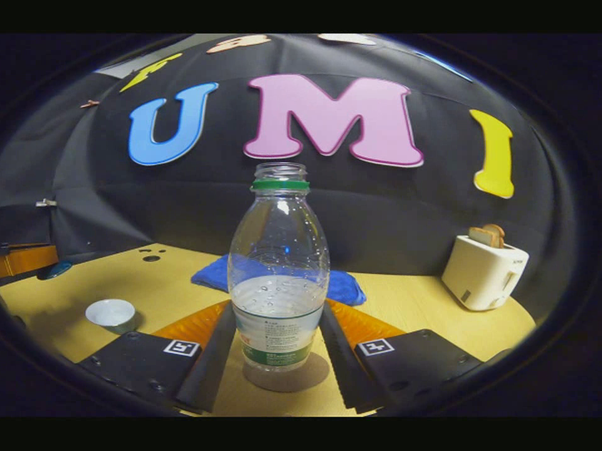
Prompt: How far is the spot at pixel (276, 338) located from the spot at pixel (364, 284) (cm)?
Response: About 38.6 cm.

Prompt: Work out how far the spot at pixel (383, 272) is from the camera's viewpoint. Give it in cm.
Response: About 51.7 cm.

Prompt: Is it the case that the spot at pixel (364, 284) is closer to the camera than the spot at pixel (276, 338)?
Response: No.

Prompt: how far away is the spot at pixel (431, 293) from the camera in this shot
Give it in cm.
Response: About 39.7 cm.

